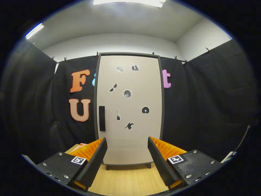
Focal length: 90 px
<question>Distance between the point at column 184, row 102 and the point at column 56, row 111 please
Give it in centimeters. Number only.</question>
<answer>154.4</answer>
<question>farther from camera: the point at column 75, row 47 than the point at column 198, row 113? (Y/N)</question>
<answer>Y</answer>
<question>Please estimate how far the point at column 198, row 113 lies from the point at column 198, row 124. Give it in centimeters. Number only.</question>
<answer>13.6</answer>
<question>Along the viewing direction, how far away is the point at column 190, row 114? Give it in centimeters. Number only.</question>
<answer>88.8</answer>
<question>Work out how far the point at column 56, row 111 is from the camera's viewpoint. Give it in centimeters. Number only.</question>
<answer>78.3</answer>
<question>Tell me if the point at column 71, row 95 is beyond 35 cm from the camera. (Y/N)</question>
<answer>Y</answer>
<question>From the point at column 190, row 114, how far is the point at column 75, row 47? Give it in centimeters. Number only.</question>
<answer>212.9</answer>
